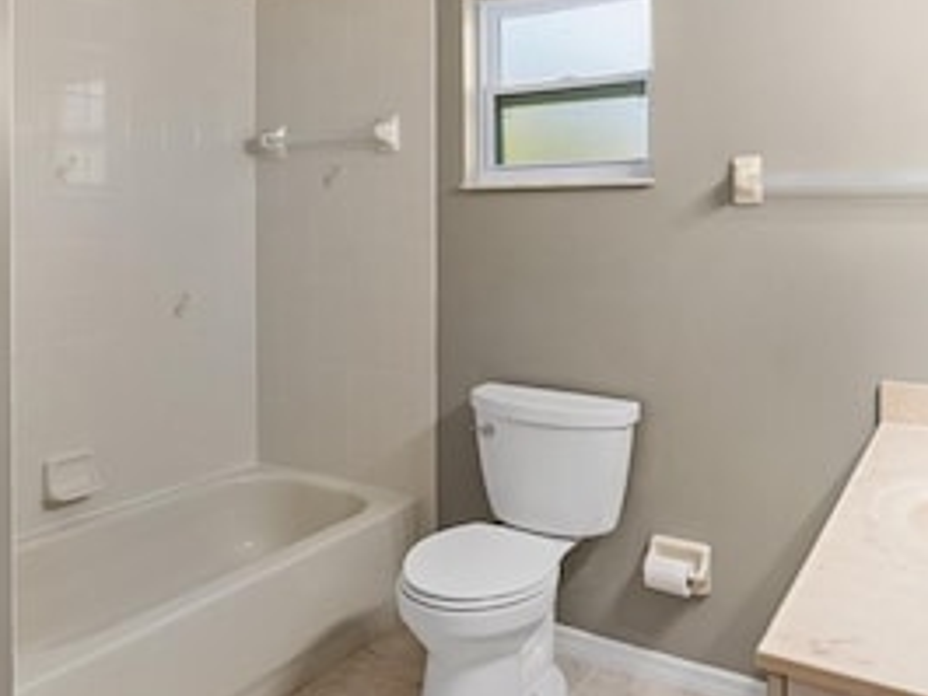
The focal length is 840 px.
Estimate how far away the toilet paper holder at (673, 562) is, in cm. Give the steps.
Edges: (642, 566), (712, 566)
Real size ~ 18.1 cm
Size in pixels = 712 - 642 = 70 px
Depth = focal length * real size / size in pixels = 840 * 18.1 / 70 = 217.2 cm
